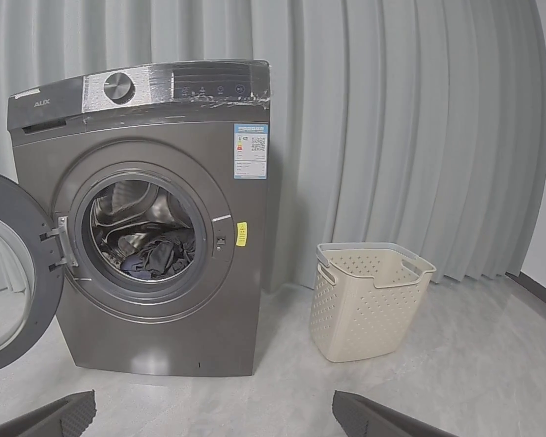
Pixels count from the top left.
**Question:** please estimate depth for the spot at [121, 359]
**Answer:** 0.599 m

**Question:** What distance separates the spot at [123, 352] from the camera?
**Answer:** 0.593 m

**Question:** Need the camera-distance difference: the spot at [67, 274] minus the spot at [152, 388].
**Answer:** -0.096 m

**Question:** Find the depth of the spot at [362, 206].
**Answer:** 1.227 m

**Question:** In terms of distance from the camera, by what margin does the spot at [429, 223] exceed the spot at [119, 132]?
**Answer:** 0.903 m

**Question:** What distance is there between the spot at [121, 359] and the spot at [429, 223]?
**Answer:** 1.571 m

